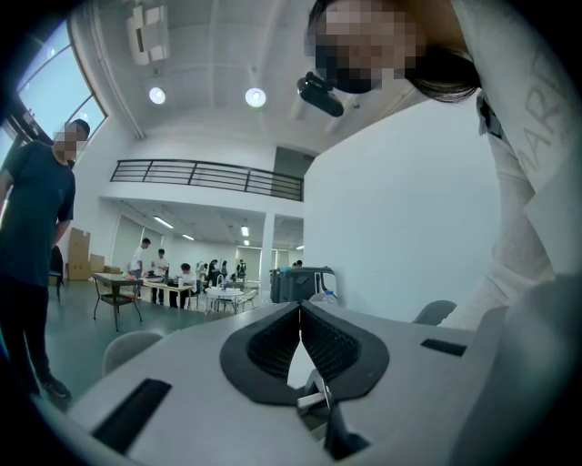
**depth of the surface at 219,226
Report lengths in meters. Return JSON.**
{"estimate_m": 4.475}

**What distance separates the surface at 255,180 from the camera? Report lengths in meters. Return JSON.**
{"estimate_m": 3.551}

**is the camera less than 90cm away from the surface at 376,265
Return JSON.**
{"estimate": false}

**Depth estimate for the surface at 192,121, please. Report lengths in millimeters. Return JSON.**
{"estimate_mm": 3174}

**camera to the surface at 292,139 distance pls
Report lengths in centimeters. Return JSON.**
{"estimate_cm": 417.6}

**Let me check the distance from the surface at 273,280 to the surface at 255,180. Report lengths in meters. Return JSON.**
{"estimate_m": 2.666}

